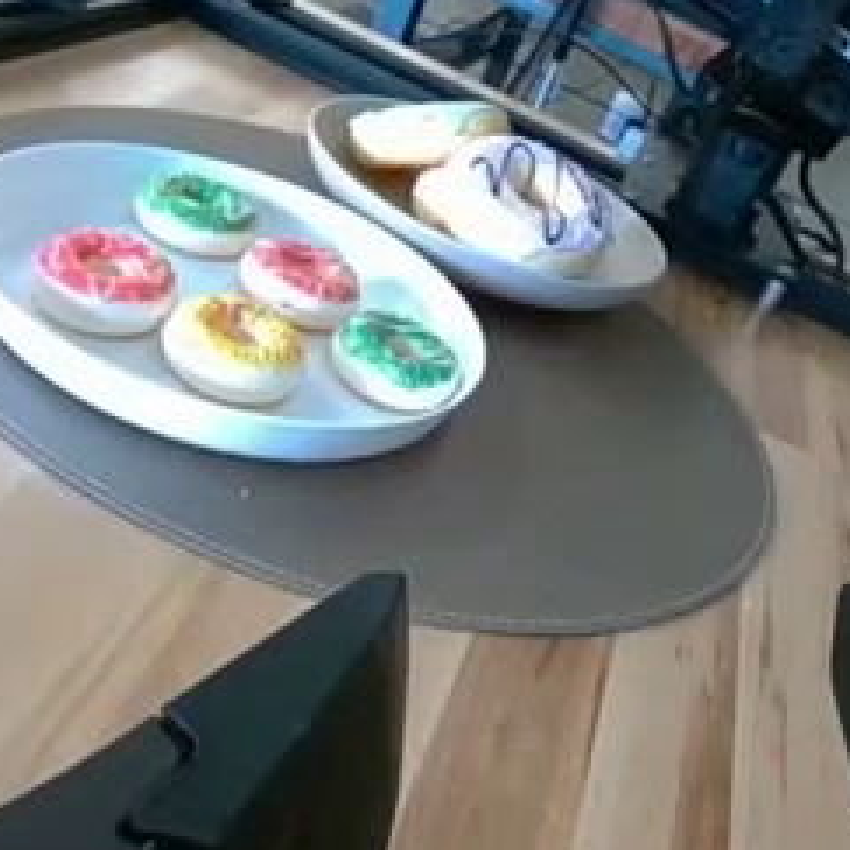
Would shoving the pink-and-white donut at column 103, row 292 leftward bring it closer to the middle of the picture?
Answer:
No
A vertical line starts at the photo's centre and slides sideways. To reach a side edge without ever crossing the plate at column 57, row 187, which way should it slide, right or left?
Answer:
Right
